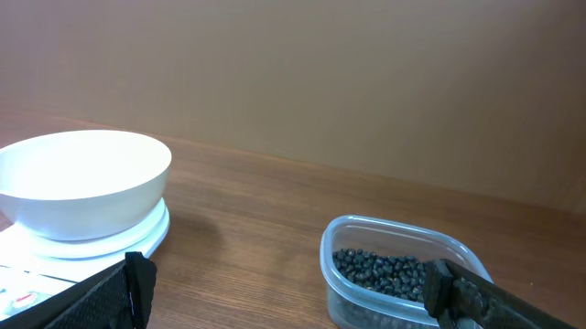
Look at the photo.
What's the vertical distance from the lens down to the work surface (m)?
around 0.264 m
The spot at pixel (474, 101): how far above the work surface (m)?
around 0.183 m
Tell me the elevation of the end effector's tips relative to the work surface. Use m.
around 0.193 m
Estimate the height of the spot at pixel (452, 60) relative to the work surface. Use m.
around 0.246 m
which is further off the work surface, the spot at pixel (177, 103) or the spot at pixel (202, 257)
the spot at pixel (177, 103)
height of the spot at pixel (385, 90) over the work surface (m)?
around 0.175 m
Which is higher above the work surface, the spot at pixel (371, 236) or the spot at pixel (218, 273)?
the spot at pixel (371, 236)
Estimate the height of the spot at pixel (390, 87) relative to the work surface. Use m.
around 0.181 m
